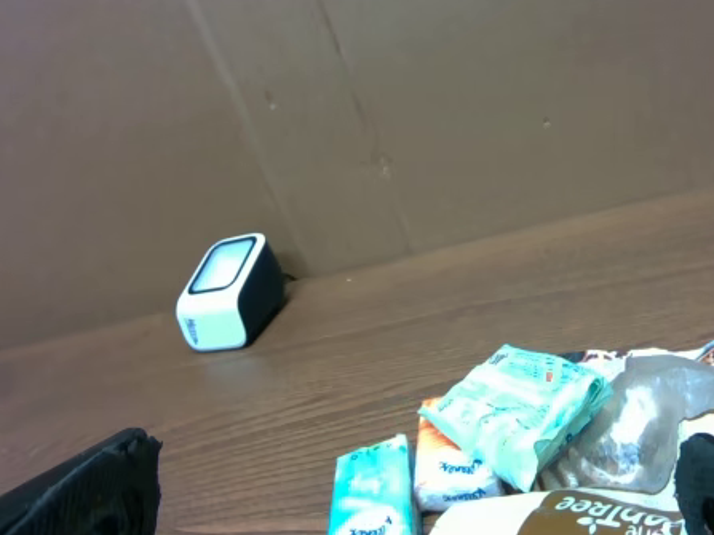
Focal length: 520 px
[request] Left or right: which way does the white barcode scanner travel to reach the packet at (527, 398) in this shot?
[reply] right
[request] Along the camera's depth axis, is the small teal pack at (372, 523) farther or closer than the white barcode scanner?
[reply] closer
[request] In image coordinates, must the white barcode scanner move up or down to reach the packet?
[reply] down
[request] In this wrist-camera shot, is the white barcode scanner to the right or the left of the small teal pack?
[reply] left
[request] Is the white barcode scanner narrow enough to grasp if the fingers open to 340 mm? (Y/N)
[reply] Y
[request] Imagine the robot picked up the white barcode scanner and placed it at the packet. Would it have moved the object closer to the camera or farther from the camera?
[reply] closer
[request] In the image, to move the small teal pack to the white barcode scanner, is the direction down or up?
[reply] up
